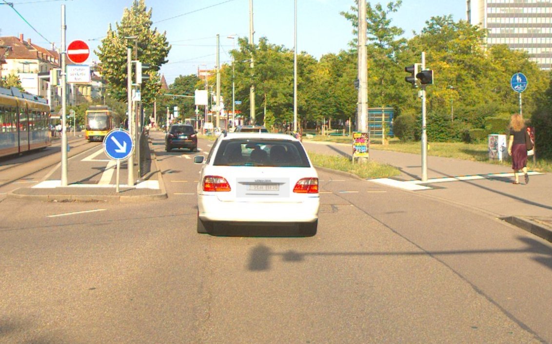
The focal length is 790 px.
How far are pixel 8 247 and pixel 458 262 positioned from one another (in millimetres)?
5513

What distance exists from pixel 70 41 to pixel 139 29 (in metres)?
13.1

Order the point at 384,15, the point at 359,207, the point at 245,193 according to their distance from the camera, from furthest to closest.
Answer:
the point at 384,15
the point at 359,207
the point at 245,193

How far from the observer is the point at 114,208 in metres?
14.8

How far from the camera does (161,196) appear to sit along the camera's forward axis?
17057mm

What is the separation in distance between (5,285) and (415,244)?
210 inches

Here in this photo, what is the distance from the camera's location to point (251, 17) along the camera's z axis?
59931 mm

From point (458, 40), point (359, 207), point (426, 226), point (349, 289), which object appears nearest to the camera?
point (349, 289)

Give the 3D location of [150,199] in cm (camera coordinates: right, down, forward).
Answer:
(-265, 56, 1664)

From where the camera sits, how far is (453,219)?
43.4 ft

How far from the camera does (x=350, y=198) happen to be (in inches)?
671

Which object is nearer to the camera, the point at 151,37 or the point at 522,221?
the point at 522,221

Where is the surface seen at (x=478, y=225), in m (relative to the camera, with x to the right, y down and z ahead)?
(3.13, 0.78, 12.27)

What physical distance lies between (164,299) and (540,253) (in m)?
4.97

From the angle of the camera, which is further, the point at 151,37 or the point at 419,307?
the point at 151,37

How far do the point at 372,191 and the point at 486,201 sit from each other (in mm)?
3478

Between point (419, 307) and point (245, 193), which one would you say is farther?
point (245, 193)

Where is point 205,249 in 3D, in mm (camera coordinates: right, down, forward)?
(-873, 912, 9733)

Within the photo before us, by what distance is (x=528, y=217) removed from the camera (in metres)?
12.4

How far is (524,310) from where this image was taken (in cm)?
677

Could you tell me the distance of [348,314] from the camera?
21.4ft

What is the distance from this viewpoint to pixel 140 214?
13782 millimetres

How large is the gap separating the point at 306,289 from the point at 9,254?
13.1 feet
